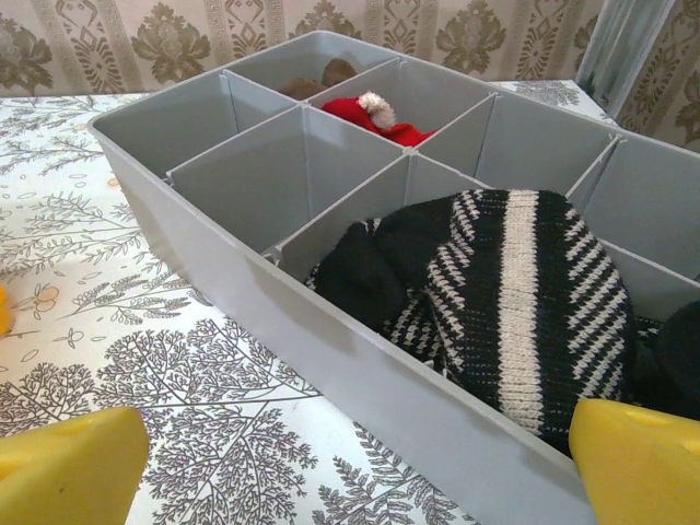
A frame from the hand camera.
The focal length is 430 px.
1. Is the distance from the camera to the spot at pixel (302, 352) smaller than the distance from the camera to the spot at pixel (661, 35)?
yes
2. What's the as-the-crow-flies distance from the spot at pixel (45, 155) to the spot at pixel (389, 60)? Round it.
0.26 m
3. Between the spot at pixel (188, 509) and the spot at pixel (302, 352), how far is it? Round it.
0.07 m
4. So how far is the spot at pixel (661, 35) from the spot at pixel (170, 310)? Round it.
0.47 m
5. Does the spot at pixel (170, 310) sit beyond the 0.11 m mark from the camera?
yes
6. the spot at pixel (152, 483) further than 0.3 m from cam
no
